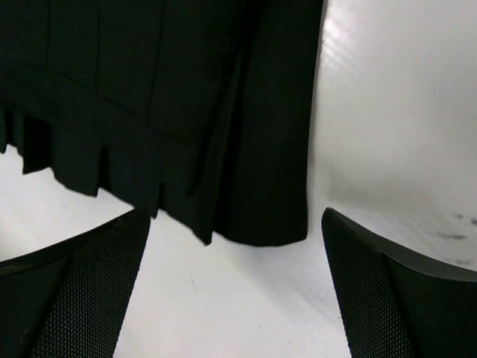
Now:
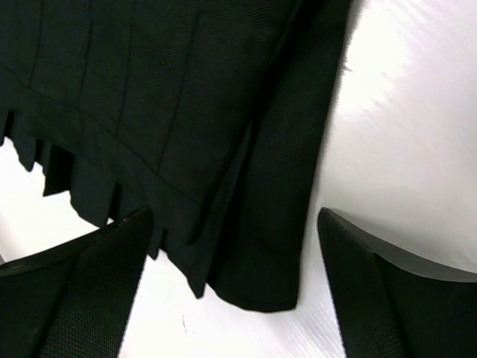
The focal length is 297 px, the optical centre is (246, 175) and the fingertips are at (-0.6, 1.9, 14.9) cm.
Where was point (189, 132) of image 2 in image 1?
[175, 70]
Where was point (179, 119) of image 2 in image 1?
[163, 59]
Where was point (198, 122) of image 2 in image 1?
[184, 57]
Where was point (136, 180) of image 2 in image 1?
[124, 137]
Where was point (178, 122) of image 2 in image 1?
[162, 63]
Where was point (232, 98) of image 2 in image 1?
[216, 24]
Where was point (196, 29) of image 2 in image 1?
out of view
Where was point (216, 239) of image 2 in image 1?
[217, 180]
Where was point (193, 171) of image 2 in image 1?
[185, 112]
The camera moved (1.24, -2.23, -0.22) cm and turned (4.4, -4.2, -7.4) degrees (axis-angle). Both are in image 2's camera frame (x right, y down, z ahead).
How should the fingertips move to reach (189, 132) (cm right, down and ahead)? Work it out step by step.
In image 1: (175, 70)
Lens distortion: small
Corrected for the turn = (175, 70) rotated by (-4.4, 4.2, 7.4) degrees = (211, 90)
Parallax in y = 90 − 132 = -42 px
Pixels from centre = 90 − 175 = -85 px
Depth = (focal length × move down − pixels from centre × move ahead) / parallax = (297 × (-2.23) − (-85) × (-0.22)) / (-42) = (-662.31 − 18.7) / (-42) = -681.01 / (-42) = 16.2 cm
Right of the camera = (x − centre x) × depth / focal length = (189 − 246) × 16.2 / 297 = -3.1 cm
Down from the camera = (y − centre y) × depth / focal length = (132 − 175) × 16.2 / 297 = -2.3 cm
From the fingertips = (right, down, depth) − fingertips = (-3.1, -2.3, 16.2) − (-0.6, 1.9, 14.9) = (-2.5, -4.2, 1.3) cm
Would the fingertips close on that exact spot? no
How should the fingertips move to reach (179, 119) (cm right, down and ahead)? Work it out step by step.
In image 1: (163, 59)
Lens distortion: small
Corrected for the turn = (163, 59) rotated by (-4.4, 4.2, 7.4) degrees = (201, 78)
Parallax in y = 78 − 119 = -41 px
Pixels from centre = 78 − 175 = -97 px
Depth = (focal length × move down − pixels from centre × move ahead) / parallax = (297 × (-2.23) − (-97) × (-0.22)) / (-41) = (-662.31 − 21.34) / (-41) = -683.65 / (-41) = 16.7 cm
Right of the camera = (x − centre x) × depth / focal length = (179 − 246) × 16.7 / 297 = -3.8 cm
Down from the camera = (y − centre y) × depth / focal length = (119 − 175) × 16.7 / 297 = -3.1 cm
From the fingertips = (right, down, depth) − fingertips = (-3.8, -3.1, 16.7) − (-0.6, 1.9, 14.9) = (-3.2, -5.0, 1.8) cm
Would the fingertips close on that exact spot? no
